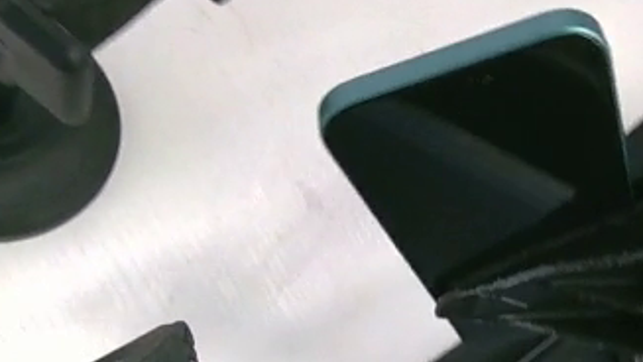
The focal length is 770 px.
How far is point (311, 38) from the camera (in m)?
0.453
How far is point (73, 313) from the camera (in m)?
0.355
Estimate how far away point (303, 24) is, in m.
0.452
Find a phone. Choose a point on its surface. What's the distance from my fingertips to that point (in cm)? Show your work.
Where the fingertips would meet: at (423, 341), depth ~ 14.9 cm
Phone: at (480, 142), depth ~ 19.8 cm
Ahead = object depth - fingertip depth = 19.8 - 14.9 = 4.9 cm
Right of the fingertips ~ 1.4 cm
Down from the fingertips ~ -4.5 cm
Distance = sqrt(ahead**2 + right**2 + down**2) = sqrt(4.9**2 + 1.4**2 + (-4.5)**2) = 6.8 cm
